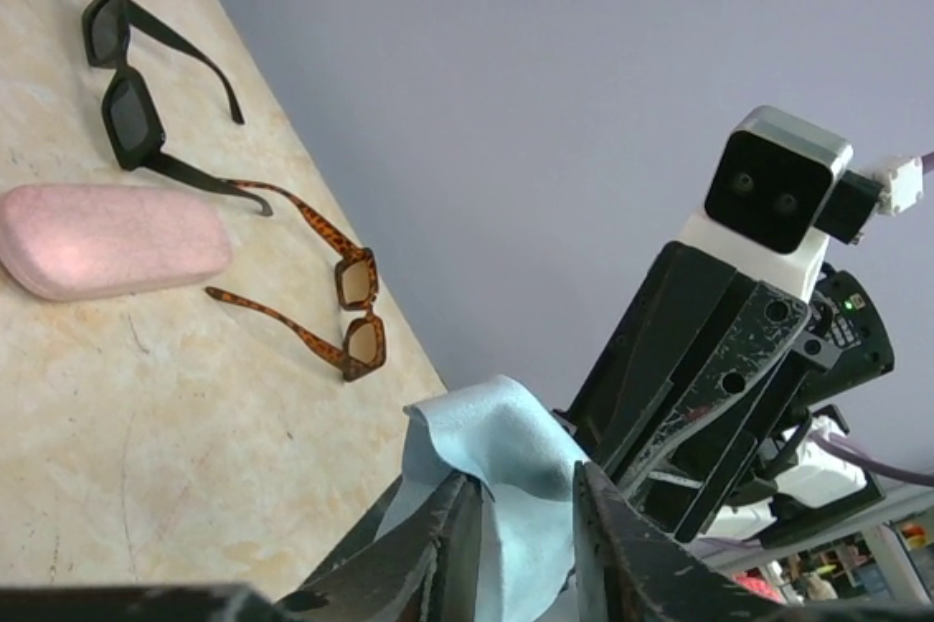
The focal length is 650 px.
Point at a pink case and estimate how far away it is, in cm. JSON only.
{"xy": [73, 243], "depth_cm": 34.1}
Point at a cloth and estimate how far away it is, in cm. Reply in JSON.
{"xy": [490, 433], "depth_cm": 15.8}
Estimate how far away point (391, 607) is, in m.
0.07
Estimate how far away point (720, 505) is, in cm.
25.4
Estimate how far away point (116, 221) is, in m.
0.37
